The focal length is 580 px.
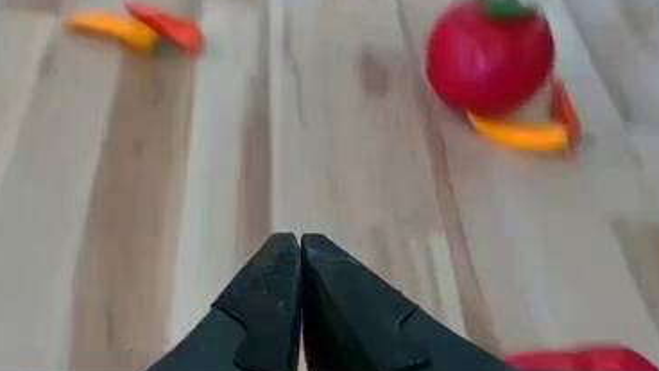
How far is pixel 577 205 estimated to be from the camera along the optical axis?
0.331 m

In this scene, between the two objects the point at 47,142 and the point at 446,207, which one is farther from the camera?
the point at 446,207

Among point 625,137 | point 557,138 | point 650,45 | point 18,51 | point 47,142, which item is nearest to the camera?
point 47,142

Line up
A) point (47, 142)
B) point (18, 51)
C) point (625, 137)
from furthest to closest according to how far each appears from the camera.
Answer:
point (625, 137), point (18, 51), point (47, 142)

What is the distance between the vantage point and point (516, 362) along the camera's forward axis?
26.1 centimetres

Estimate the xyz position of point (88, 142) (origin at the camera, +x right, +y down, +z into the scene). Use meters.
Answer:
(-0.122, -0.022, 0.281)

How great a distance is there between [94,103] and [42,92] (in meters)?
0.029

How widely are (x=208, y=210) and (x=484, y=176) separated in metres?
0.152

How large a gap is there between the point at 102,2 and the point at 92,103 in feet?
0.283

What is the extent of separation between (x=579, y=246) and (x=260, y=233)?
16.3cm

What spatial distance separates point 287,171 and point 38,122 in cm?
13.1

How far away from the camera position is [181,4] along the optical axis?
14.11 inches

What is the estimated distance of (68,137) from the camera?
0.280m

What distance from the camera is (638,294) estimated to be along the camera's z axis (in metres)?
0.305

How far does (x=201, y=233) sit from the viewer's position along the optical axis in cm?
26.6

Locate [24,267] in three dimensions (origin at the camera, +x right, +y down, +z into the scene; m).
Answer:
(-0.132, 0.036, 0.236)

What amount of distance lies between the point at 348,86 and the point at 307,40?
0.146ft

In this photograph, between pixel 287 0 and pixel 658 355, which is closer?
pixel 658 355

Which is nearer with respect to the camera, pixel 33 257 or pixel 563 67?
pixel 33 257

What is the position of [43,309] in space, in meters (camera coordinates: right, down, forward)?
(-0.118, 0.052, 0.229)

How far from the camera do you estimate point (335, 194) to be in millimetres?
298

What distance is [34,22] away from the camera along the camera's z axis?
0.322m

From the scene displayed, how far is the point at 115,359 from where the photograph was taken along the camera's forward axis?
22.5 cm
